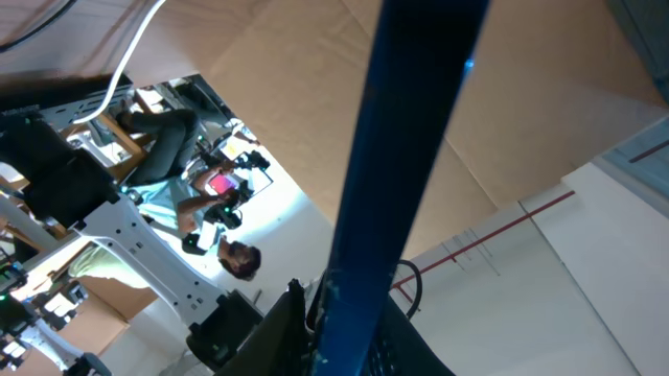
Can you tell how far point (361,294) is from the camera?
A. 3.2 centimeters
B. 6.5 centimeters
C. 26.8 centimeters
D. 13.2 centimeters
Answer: B
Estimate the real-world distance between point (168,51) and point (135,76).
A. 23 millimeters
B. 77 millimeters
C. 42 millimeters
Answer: B
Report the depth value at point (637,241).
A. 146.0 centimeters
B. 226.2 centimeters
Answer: B
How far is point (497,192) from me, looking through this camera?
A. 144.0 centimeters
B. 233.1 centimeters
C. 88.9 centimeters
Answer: C
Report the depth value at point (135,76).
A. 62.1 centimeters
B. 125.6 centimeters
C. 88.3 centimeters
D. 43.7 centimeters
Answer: A
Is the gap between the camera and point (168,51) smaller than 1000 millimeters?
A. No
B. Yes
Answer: B
